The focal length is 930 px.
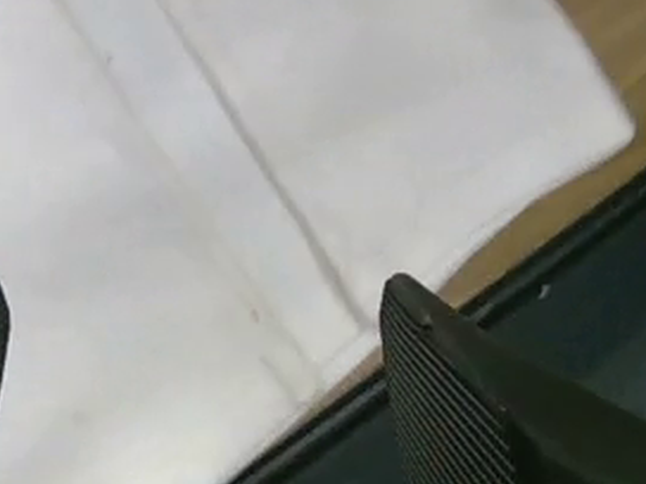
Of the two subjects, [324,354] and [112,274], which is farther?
[324,354]

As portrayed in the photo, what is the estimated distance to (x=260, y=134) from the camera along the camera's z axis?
1.000 feet

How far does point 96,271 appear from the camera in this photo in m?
0.28

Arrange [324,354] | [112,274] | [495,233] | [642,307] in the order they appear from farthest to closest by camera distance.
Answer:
[642,307] > [495,233] > [324,354] > [112,274]

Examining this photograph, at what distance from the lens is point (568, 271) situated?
36.6 cm

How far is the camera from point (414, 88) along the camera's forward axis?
33.2 centimetres

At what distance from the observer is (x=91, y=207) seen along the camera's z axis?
0.28m

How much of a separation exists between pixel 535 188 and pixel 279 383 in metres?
0.12

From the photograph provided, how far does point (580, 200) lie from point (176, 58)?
0.17m

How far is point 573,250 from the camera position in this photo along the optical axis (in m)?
0.37

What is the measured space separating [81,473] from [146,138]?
4.11 inches

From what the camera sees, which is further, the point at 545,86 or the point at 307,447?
the point at 545,86

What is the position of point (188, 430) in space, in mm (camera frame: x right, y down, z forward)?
(-43, 60, 296)

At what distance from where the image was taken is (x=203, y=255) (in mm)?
297

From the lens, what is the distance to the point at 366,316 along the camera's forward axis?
325mm

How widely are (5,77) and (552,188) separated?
20.5 centimetres

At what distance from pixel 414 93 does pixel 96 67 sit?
4.51 inches

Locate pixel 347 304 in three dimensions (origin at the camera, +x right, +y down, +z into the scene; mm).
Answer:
(8, 21, 321)

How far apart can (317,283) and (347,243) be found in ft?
0.06

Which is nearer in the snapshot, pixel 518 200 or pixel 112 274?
pixel 112 274

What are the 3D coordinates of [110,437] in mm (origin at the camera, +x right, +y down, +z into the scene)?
(-66, 60, 285)

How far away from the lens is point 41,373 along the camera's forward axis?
0.27 meters

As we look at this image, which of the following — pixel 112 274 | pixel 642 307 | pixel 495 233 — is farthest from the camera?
pixel 642 307
